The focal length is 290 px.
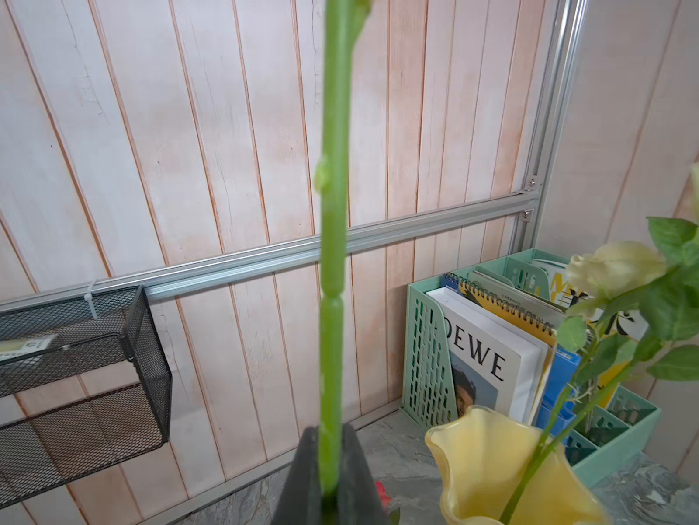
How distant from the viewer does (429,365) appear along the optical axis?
1.681 ft

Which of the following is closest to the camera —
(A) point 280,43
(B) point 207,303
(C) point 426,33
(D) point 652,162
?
(A) point 280,43

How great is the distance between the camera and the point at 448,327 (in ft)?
1.507

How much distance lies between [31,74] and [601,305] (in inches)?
24.27

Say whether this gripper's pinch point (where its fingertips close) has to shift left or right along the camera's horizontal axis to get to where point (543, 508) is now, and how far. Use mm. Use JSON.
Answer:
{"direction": "right", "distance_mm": 197}

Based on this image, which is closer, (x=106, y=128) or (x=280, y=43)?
(x=106, y=128)

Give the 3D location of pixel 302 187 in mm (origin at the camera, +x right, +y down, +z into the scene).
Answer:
(-71, -105, 439)

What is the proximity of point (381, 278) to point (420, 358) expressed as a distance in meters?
0.151

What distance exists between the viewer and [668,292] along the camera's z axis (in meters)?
0.273

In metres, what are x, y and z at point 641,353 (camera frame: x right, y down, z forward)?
(0.265, 0.077, 0.287)

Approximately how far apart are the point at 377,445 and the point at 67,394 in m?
0.494

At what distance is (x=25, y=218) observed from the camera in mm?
297

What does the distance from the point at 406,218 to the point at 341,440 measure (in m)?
0.469

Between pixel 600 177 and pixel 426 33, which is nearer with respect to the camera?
pixel 426 33

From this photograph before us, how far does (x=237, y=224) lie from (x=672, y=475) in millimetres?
782

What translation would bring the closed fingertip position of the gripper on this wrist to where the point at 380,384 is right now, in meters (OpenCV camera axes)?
(0.071, 0.196, 0.545)

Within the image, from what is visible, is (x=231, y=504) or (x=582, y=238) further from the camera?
(x=582, y=238)

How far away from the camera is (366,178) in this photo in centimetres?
48.5

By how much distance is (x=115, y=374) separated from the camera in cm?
38.5

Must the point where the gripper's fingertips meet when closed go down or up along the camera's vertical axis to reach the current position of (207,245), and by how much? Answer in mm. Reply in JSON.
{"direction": "up", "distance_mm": 74}

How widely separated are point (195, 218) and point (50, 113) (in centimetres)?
16.7

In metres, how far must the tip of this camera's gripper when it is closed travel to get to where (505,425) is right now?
0.320

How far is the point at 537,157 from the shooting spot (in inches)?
24.29

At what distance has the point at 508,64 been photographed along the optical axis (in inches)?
21.35

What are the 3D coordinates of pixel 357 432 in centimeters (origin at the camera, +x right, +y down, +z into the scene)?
(1.3, 31.4, 57.5)

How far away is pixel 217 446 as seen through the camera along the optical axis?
490mm

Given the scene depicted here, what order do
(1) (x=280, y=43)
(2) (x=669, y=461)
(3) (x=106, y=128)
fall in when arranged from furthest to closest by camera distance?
(2) (x=669, y=461) > (1) (x=280, y=43) > (3) (x=106, y=128)
